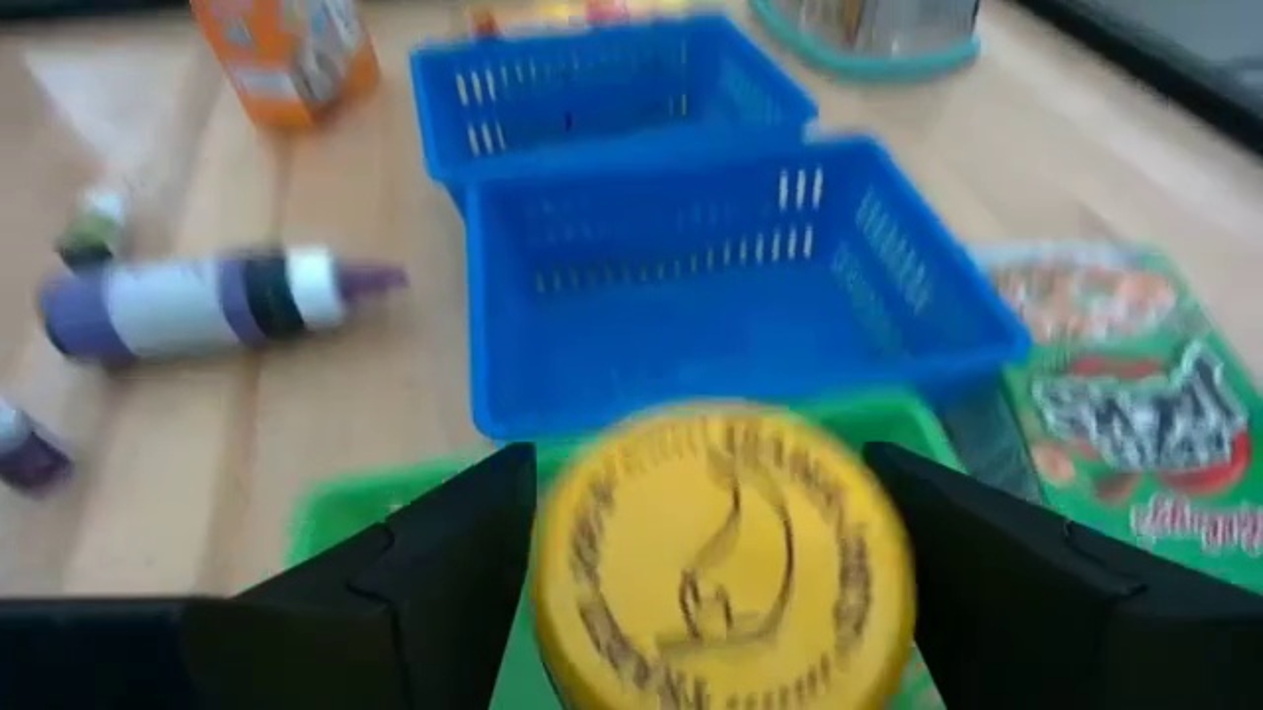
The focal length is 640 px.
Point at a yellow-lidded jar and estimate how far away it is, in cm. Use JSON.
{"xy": [721, 557], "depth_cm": 7.1}
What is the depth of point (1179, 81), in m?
0.358
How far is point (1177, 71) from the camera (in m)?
0.359
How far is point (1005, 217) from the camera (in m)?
0.301
